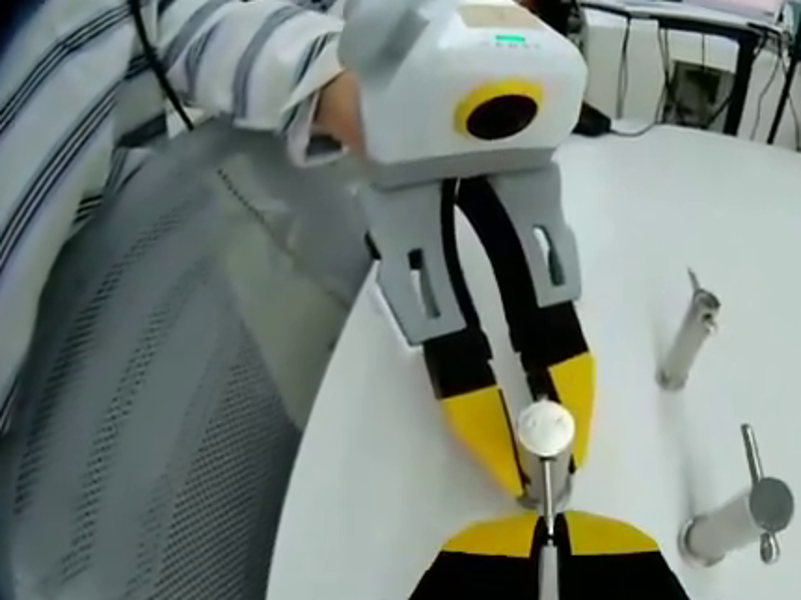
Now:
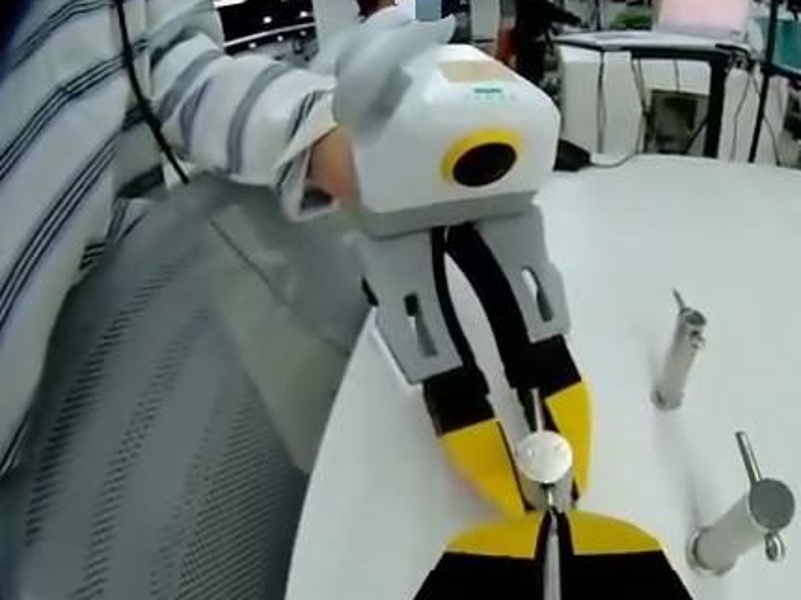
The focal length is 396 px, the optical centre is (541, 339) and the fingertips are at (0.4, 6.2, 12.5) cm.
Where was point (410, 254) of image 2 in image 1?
[418, 207]
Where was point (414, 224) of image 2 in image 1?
[423, 176]
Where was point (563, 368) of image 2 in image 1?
[570, 336]
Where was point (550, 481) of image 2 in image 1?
[549, 455]
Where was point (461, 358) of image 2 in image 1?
[464, 320]
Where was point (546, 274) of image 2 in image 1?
[560, 236]
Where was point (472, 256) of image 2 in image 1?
[483, 211]
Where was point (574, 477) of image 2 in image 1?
[573, 452]
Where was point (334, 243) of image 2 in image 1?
[339, 193]
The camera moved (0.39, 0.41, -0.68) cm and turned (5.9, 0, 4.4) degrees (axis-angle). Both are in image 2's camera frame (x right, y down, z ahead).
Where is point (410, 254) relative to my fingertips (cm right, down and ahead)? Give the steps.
In image 1: (418, 207)
Lens distortion: too large to triangulate
Depth ≈ 14.7 cm
Right of the camera ≈ -5.1 cm
Down from the camera ≈ -3.3 cm
Offset = (right, down, depth) - fingertips = (-5.1, -3.3, 14.7) - (0.4, 6.2, 12.5) = (-5.5, -9.5, 2.2) cm
Between the fingers? no
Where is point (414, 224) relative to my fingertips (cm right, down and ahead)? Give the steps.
In image 1: (423, 176)
Lens distortion: too large to triangulate
Depth ≈ 14.2 cm
Right of the camera ≈ -4.9 cm
Down from the camera ≈ -4.4 cm
Offset = (right, down, depth) - fingertips = (-4.9, -4.4, 14.2) - (0.4, 6.2, 12.5) = (-5.3, -10.6, 1.7) cm
Between the fingers? no
